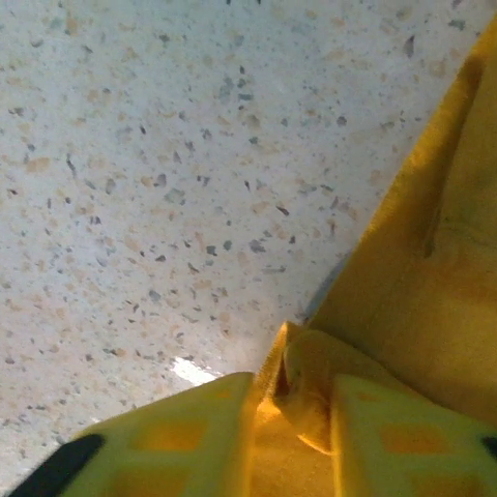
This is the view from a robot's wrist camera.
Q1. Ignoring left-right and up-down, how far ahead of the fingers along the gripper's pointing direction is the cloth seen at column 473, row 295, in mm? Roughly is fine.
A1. Approximately 7 mm

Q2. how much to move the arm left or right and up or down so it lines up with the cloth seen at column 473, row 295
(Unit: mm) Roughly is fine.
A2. 40 mm to the right; 23 mm up

